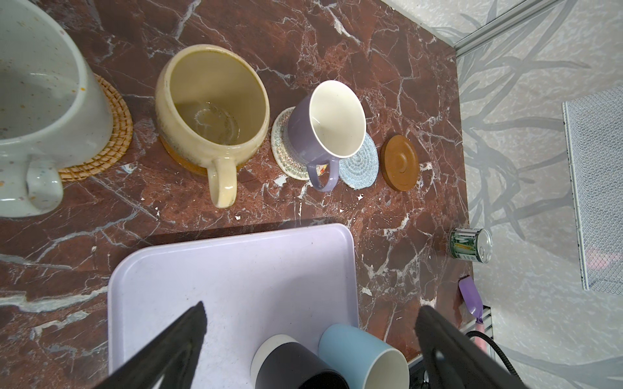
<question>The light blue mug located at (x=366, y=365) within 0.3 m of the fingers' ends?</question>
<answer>Yes.</answer>
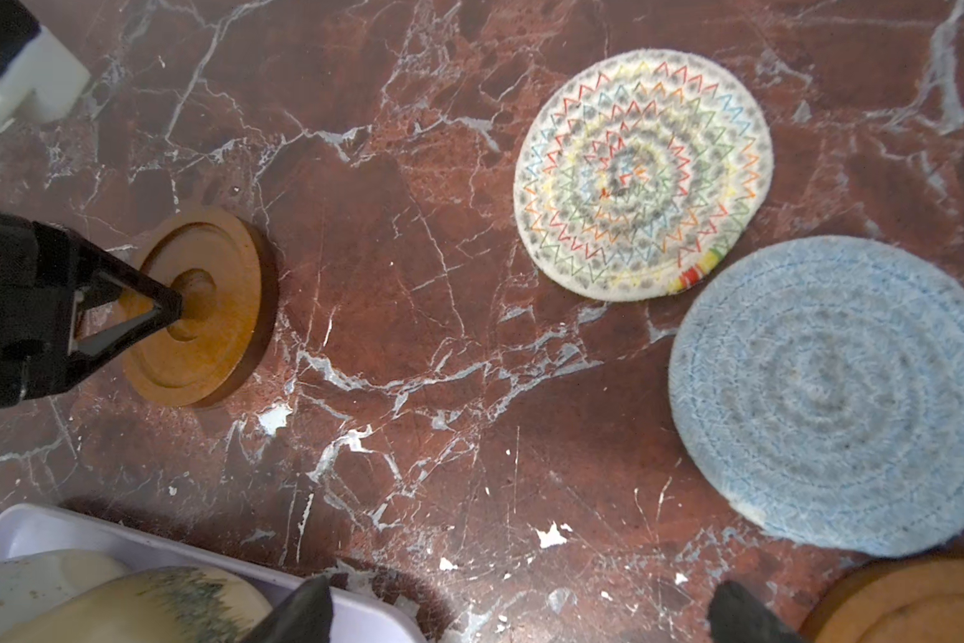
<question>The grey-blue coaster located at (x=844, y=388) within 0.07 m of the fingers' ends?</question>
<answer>No.</answer>
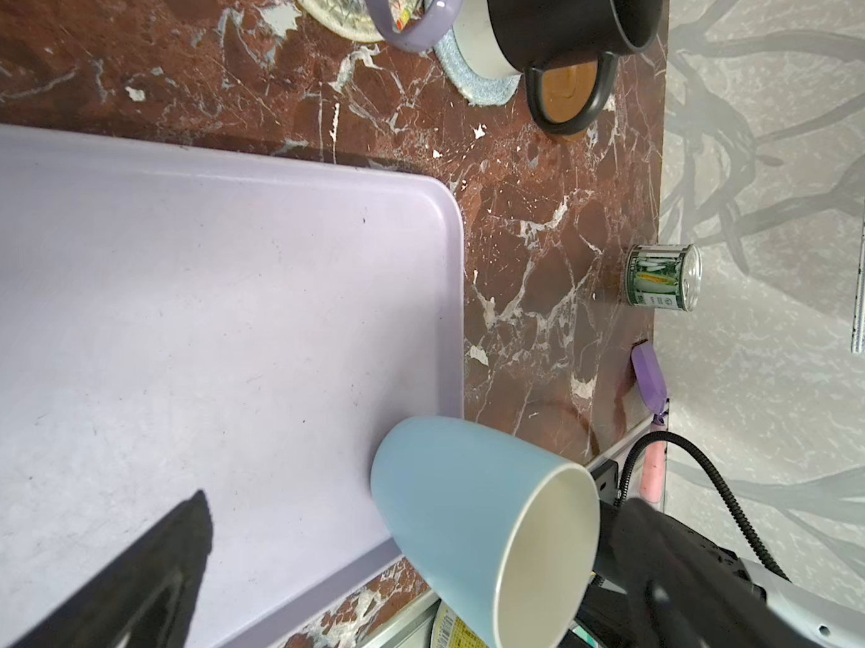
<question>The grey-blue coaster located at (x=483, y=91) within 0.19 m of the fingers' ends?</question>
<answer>No.</answer>
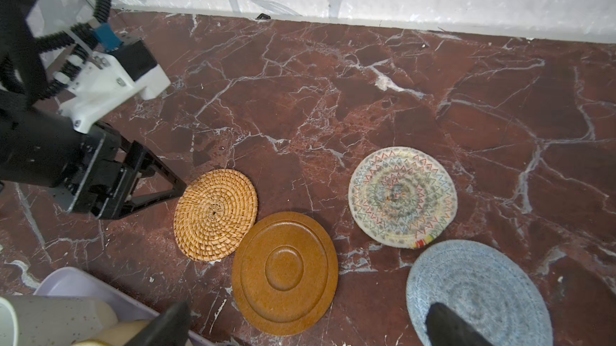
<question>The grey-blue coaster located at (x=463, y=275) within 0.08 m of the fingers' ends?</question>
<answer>No.</answer>
